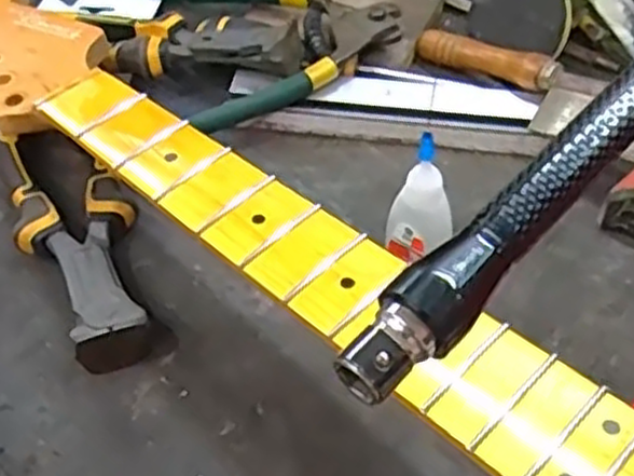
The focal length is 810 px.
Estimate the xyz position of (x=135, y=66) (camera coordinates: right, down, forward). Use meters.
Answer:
(-0.113, -0.106, 0.504)

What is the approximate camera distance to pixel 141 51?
1.638 ft

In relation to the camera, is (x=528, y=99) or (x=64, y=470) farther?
(x=528, y=99)

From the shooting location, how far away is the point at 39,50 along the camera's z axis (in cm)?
49.0

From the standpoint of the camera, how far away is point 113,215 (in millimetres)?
440

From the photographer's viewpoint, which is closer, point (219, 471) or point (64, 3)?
point (219, 471)

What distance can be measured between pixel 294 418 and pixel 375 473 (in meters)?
0.046

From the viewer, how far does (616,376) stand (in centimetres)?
39.5

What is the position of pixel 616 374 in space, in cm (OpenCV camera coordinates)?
(14.5, 6.6, 39.6)

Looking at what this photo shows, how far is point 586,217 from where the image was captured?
1.498 ft

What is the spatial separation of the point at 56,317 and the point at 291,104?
187mm

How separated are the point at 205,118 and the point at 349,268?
0.603ft

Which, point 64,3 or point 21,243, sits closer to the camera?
point 21,243

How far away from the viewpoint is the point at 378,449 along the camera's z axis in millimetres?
365

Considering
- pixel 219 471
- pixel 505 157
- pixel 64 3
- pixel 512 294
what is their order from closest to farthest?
pixel 219 471 < pixel 512 294 < pixel 505 157 < pixel 64 3

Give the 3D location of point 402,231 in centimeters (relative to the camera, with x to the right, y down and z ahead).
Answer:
(4.4, -0.3, 42.0)

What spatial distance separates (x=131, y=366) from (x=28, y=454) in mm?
61

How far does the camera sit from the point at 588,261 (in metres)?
0.440

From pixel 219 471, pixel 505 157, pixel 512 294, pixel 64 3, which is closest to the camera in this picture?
pixel 219 471

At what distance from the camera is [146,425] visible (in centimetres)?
38.3

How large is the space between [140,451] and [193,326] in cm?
7.1

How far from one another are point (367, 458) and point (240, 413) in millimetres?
64

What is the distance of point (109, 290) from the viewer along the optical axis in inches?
15.93
